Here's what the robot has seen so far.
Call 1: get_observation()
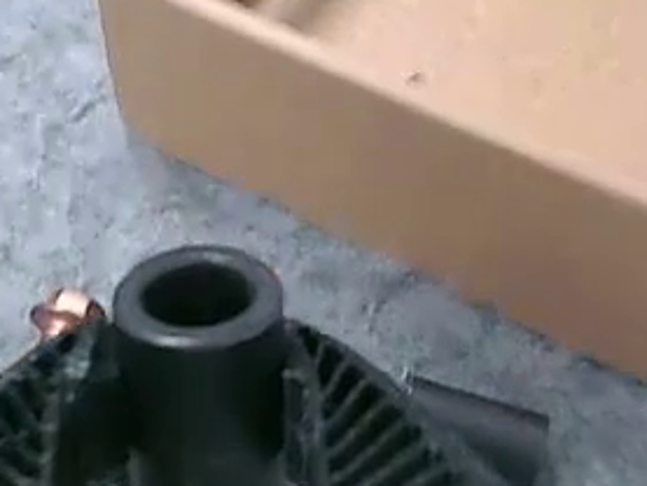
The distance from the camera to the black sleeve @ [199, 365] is 12.1 centimetres.
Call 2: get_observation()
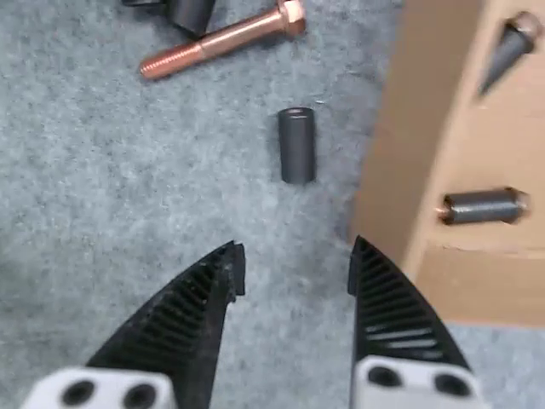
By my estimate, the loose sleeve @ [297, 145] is 18.6 centimetres from the camera.
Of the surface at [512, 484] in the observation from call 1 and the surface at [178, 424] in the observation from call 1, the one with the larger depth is the surface at [512, 484] in the observation from call 1.
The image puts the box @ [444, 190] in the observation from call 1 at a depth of 26.3 centimetres.
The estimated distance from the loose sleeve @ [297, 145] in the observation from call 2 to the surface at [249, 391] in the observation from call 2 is 19.3 centimetres.
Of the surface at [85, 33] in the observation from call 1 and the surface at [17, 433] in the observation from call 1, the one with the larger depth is the surface at [85, 33] in the observation from call 1.
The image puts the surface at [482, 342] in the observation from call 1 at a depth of 28.2 centimetres.
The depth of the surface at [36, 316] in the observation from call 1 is 27.8 centimetres.
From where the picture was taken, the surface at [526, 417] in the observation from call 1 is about 25.5 centimetres away.
